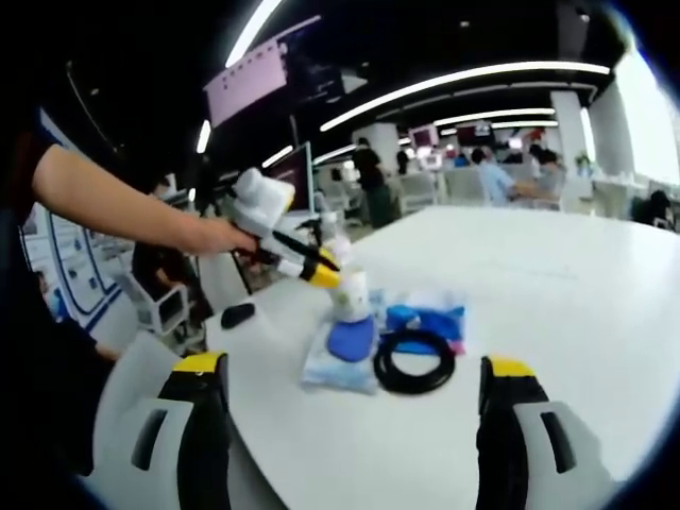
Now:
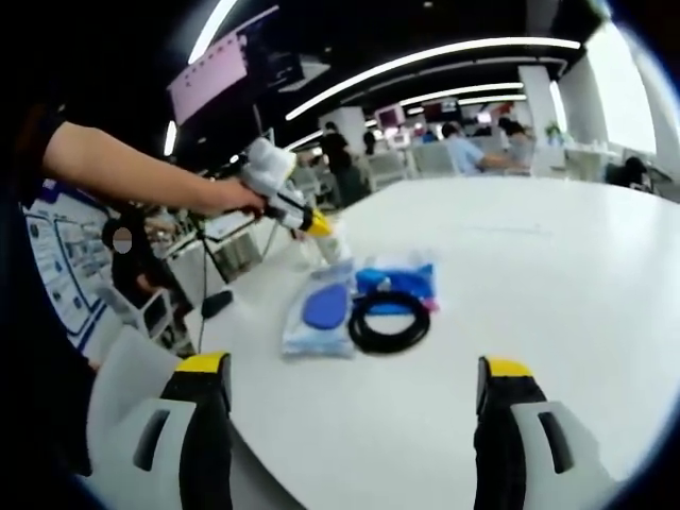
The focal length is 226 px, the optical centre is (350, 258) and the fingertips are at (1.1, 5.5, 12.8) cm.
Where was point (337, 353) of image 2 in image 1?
[360, 388]
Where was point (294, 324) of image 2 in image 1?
[318, 351]
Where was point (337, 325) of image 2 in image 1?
[362, 359]
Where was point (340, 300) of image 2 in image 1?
[367, 333]
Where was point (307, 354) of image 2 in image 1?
[328, 385]
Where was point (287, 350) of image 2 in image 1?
[308, 378]
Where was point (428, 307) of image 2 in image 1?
[455, 350]
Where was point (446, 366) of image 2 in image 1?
[466, 412]
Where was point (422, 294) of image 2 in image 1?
[450, 336]
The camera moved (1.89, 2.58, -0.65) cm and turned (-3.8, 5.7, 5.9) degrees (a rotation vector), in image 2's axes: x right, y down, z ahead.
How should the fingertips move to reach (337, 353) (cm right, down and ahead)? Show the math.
In image 1: (360, 388)
Lens distortion: too large to triangulate
Estimated depth ≈ 26.7 cm
Right of the camera ≈ -1.7 cm
Down from the camera ≈ 11.9 cm
Offset = (right, down, depth) - fingertips = (-1.7, 11.9, 26.7) - (1.1, 5.5, 12.8) = (-2.8, 6.4, 13.9) cm
Between the fingers? no
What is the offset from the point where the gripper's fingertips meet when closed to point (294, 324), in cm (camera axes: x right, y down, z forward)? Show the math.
In image 1: (318, 351)
Lens distortion: too large to triangulate
Estimated depth ≈ 33.8 cm
Right of the camera ≈ -8.8 cm
Down from the camera ≈ 10.4 cm
Offset = (right, down, depth) - fingertips = (-8.8, 10.4, 33.8) - (1.1, 5.5, 12.8) = (-9.9, 4.9, 21.0) cm
Between the fingers? no
